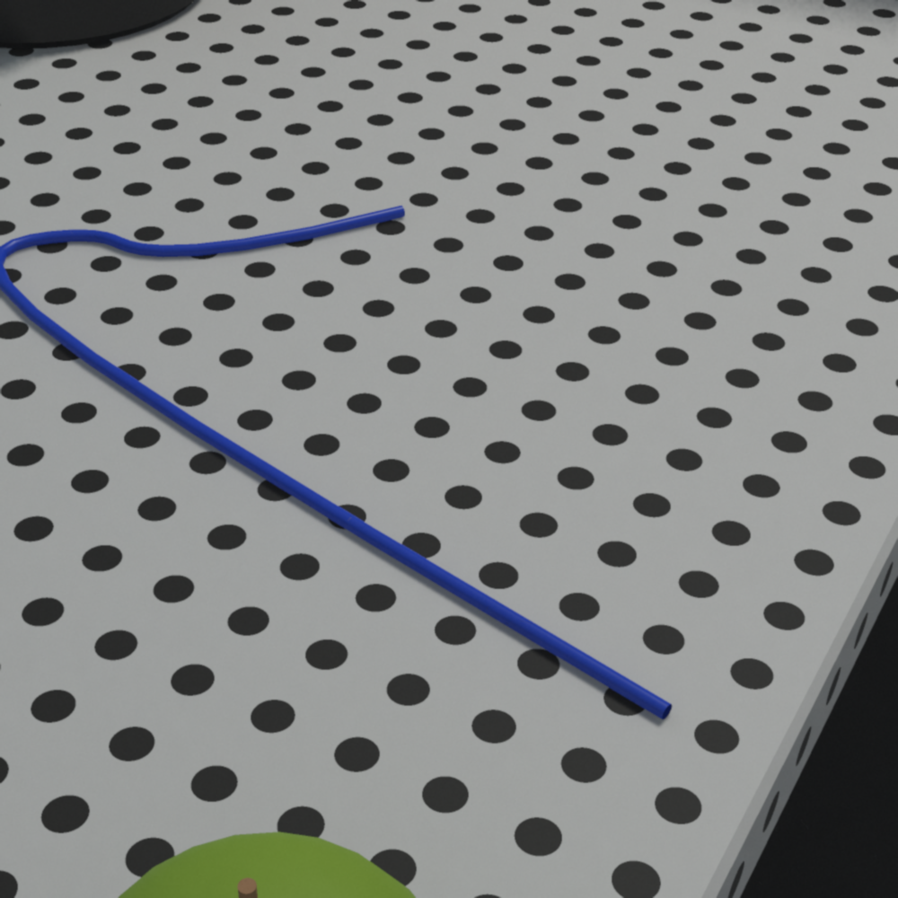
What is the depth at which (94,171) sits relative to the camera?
0.496 metres

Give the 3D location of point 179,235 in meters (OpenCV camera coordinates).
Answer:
(-0.081, -0.064, 0.465)

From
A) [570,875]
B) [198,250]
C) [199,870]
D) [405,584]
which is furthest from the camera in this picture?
[198,250]

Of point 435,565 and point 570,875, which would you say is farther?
point 435,565

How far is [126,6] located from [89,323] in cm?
19.1

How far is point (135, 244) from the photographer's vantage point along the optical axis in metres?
0.454

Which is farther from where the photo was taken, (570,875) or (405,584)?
(405,584)

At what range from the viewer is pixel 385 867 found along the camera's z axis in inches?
11.31

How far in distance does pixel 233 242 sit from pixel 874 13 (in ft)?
0.973

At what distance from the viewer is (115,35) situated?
57.5 cm

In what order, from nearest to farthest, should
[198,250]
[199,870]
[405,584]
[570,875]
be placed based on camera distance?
[199,870] → [570,875] → [405,584] → [198,250]

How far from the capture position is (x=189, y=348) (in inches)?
16.48

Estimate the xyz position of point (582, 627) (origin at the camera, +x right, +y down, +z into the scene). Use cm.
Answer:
(2.9, 3.9, 33.8)

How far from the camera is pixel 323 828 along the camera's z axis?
294mm

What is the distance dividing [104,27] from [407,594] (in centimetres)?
31.3

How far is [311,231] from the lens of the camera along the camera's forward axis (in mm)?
463

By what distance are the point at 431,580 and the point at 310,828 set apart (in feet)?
0.235

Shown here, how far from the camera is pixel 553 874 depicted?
0.940 feet

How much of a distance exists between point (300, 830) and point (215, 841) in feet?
0.202

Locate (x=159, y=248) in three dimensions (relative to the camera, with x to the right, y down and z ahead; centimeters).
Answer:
(-8.4, -5.8, 45.3)

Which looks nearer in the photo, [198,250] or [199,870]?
[199,870]

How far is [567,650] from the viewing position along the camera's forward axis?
327 millimetres

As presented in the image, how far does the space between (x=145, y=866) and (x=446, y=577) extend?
0.093 m
